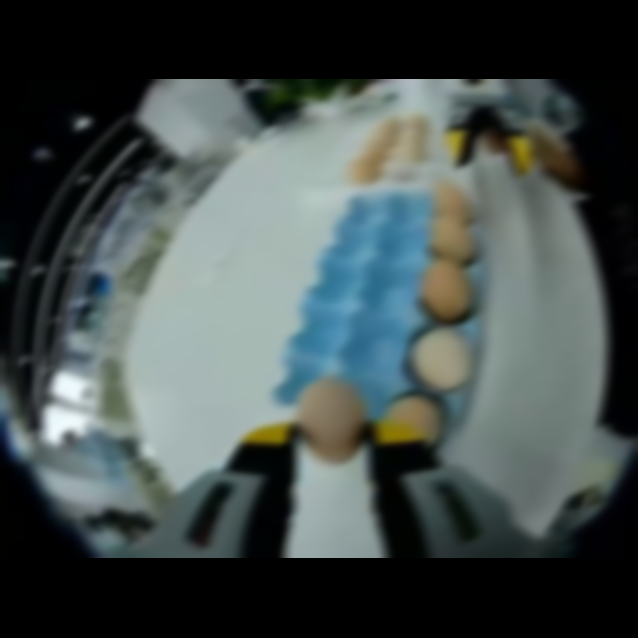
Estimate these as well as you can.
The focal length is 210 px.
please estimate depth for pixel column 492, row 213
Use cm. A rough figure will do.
17 centimeters
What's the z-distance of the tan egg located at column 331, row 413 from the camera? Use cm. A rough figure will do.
10 centimeters
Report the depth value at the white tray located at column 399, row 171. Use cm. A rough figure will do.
20 centimeters
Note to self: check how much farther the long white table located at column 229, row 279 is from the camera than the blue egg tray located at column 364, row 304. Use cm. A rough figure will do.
16 centimeters
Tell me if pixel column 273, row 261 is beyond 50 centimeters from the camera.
no
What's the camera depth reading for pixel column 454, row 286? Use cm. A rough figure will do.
12 centimeters
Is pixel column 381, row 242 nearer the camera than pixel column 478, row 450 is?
no
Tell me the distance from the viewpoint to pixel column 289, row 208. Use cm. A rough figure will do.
32 centimeters
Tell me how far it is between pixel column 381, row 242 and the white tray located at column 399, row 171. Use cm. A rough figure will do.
12 centimeters
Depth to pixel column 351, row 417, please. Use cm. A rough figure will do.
10 centimeters
